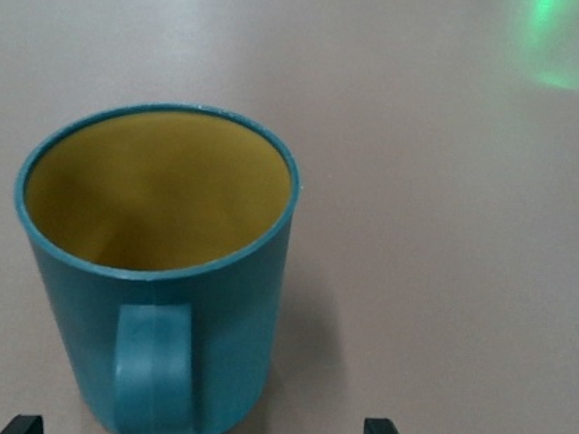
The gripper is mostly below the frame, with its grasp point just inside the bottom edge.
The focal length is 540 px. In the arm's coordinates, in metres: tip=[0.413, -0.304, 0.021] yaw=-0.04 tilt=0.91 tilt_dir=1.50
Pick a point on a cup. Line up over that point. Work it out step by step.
Cup: at (159, 286)
Where the gripper would land: (206, 426)
Error right in the image: about -0.010 m
Error up in the image: about 0.005 m
Image right, in the arm's axes = (cos(yaw), sin(yaw)) = (cos(-0.04), sin(-0.04)) = (0.999, -0.040)
Image up, in the arm's axes = (-sin(yaw), cos(yaw)) = (0.040, 0.999)
Move = error right * image right + error up * image up = -0.010 * (0.999, -0.040) + 0.005 * (0.040, 0.999) = (-0.010, 0.005) m
Goal = tip + move = (0.413, -0.304) + (-0.010, 0.005) = (0.403, -0.299) m
Distance to move = sqrt((-0.010)^2 + 0.005^2) = 0.011 m
Lined up already (within 0.02 m)? 0.011 < 0.02, so yes
